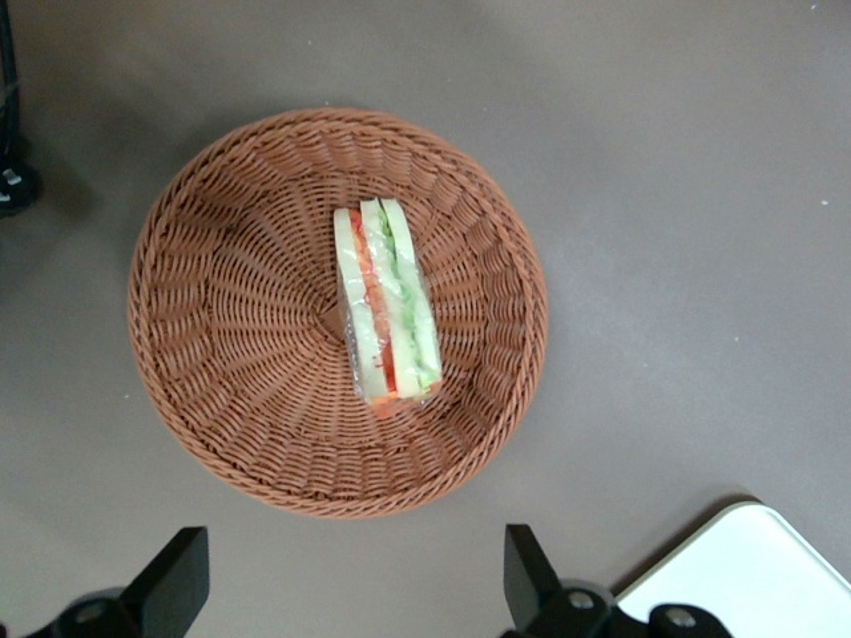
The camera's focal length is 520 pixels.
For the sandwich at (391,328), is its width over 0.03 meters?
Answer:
yep
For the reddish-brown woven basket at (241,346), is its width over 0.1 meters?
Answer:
yep
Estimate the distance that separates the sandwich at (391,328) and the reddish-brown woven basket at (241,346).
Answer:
About 14.9 centimeters apart.
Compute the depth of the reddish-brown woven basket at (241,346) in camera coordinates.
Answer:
The reddish-brown woven basket at (241,346) sits about 39.5 centimeters away.
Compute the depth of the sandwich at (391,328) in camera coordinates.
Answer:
It's about 31.0 centimeters away.
